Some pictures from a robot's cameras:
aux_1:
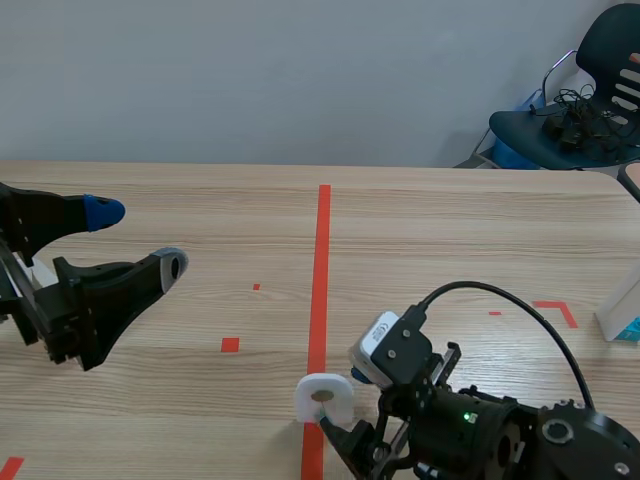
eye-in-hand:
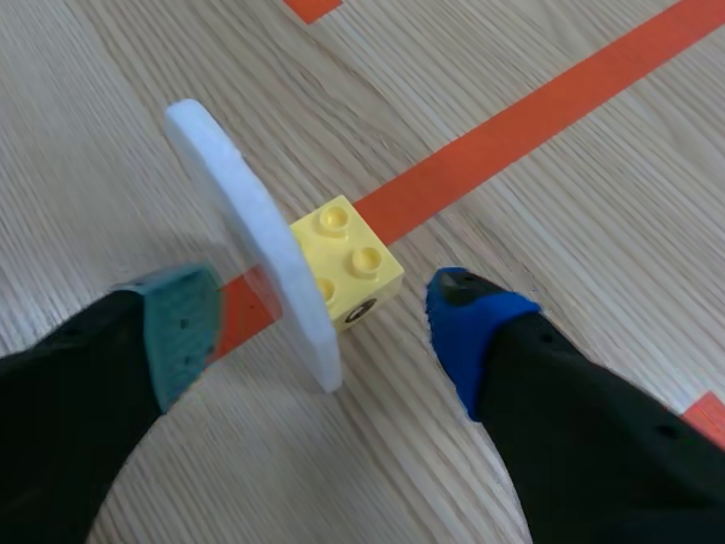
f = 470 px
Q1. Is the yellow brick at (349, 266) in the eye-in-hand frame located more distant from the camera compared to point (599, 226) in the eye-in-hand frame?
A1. no

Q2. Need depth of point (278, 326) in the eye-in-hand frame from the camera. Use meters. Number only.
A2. 0.149

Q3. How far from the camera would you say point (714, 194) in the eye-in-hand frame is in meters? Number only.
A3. 0.165

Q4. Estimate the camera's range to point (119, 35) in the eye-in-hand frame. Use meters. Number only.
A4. 0.195

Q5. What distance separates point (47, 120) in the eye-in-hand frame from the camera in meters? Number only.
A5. 0.179

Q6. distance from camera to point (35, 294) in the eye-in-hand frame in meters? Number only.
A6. 0.154

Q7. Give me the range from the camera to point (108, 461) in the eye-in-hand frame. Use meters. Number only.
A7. 0.094

